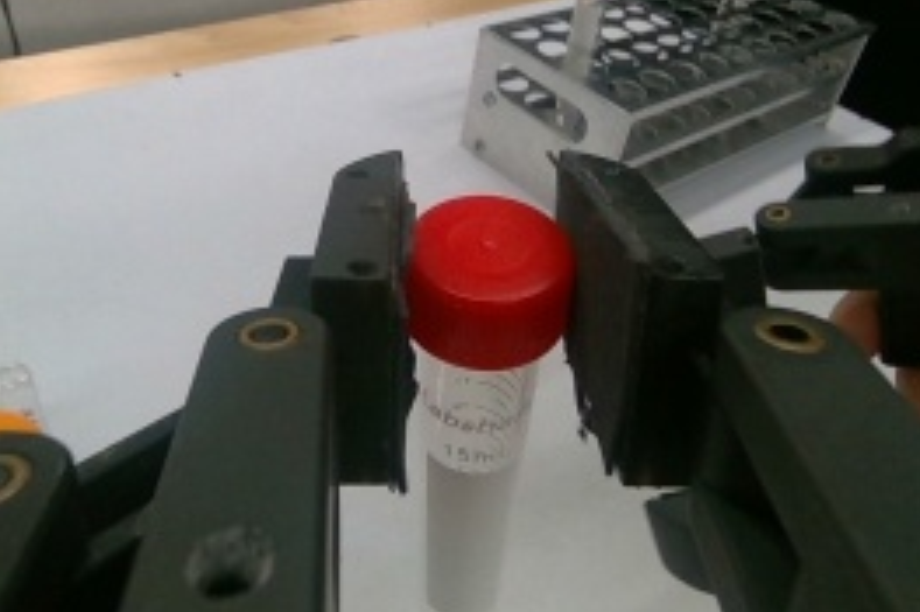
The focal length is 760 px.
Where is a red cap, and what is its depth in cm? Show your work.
Position in the image: (491, 253)
Opposite edges: (489, 197), (489, 368)
Size in pixels = 368 − 197 = 171 px
True size ≈ 2.3 cm
Depth = focal length × true size ÷ size in pixels = 760 × 2.3 ÷ 171 = 10.2 cm
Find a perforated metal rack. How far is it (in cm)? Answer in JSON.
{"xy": [725, 57], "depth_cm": 40.6}
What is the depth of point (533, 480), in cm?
26.9
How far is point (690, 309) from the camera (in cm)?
7.5
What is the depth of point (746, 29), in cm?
43.9
